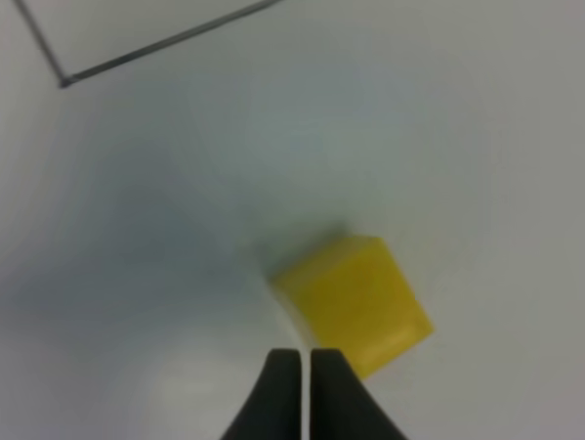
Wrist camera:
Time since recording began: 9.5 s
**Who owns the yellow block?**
Can't tell from the photo

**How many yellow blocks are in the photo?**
Just one

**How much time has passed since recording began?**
9.5 seconds

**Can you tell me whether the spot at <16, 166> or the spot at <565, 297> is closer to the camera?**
spot at <16, 166>

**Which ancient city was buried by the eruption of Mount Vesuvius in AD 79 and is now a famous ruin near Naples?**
Pompeii was buried by that eruption.

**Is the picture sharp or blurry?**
The picture is rather blurry, with soft edges throughout.

